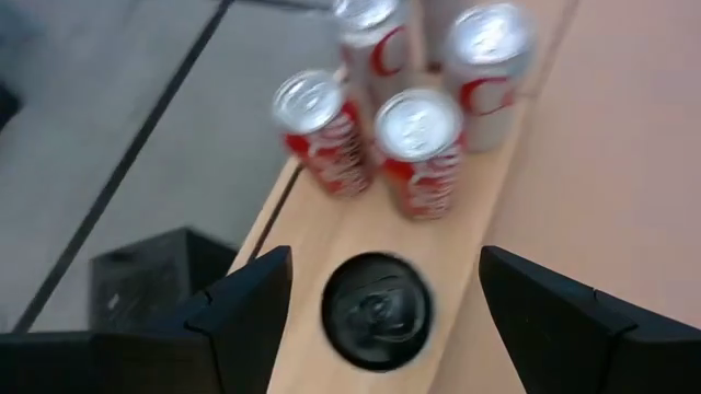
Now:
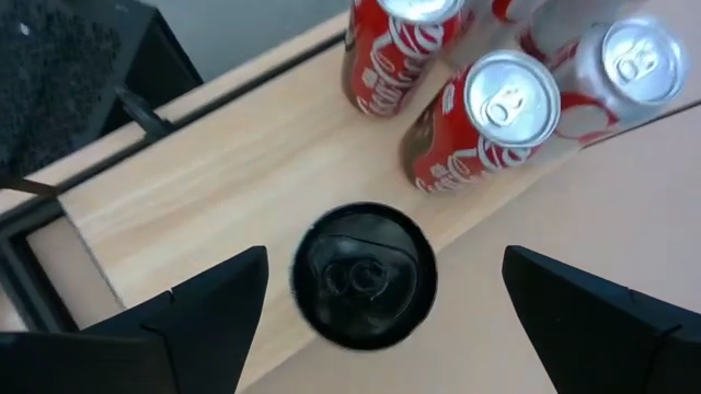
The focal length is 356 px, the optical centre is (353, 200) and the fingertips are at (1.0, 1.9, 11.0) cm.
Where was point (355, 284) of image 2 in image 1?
[370, 319]
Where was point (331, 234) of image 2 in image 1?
[339, 295]
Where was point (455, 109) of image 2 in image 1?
[385, 158]
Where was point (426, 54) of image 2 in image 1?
[348, 135]
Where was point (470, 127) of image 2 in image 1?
[400, 162]
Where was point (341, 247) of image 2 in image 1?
[349, 301]
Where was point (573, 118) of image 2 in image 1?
[479, 98]
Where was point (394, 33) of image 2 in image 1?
[318, 140]
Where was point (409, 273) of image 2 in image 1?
[403, 287]
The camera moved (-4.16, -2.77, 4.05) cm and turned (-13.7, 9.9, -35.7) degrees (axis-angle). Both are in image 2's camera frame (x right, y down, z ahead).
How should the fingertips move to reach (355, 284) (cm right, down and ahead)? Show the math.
In image 1: (370, 319)
Lens distortion: small
Corrected for the turn = (370, 319) rotated by (13.7, -9.9, 35.7) degrees = (267, 206)
Parallax in x = 267 - 355 = -88 px
Pixels from centre = 267 - 353 = -86 px
Depth = (focal length * move right - pixels from centre * move ahead) / parallax = (356 * (-4.16) - (-86) * 4.05) / (-88) = (-1480.96 - (-348.3)) / (-88) = -1132.66 / (-88) = 12.9 cm
Right of the camera = (x - centre x) * depth / focal length = (355 - 353) * 12.9 / 356 = 0.1 cm
Down from the camera = (y - centre y) * depth / focal length = (284 - 200) * 12.9 / 356 = 3.0 cm
Offset = (right, down, depth) - fingertips = (0.1, 3.0, 12.9) - (1.0, 1.9, 11.0) = (-0.9, 1.1, 1.9) cm
Is that point where the fingertips would close? maybe
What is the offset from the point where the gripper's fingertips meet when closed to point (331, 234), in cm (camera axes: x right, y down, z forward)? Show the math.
In image 1: (339, 295)
Lens distortion: small
Corrected for the turn = (339, 295) rotated by (13.7, -9.9, 35.7) degrees = (253, 170)
Parallax in x = 253 - 331 = -78 px
Pixels from centre = 253 - 353 = -100 px
Depth = (focal length * move right - pixels from centre * move ahead) / parallax = (356 * (-4.16) - (-100) * 4.05) / (-78) = (-1480.96 - (-405)) / (-78) = -1075.96 / (-78) = 13.8 cm
Right of the camera = (x - centre x) * depth / focal length = (331 - 353) * 13.8 / 356 = -0.9 cm
Down from the camera = (y - centre y) * depth / focal length = (234 - 200) * 13.8 / 356 = 1.3 cm
Offset = (right, down, depth) - fingertips = (-0.9, 1.3, 13.8) - (1.0, 1.9, 11.0) = (-1.9, -0.6, 2.8) cm
Is that point where the fingertips would close? no
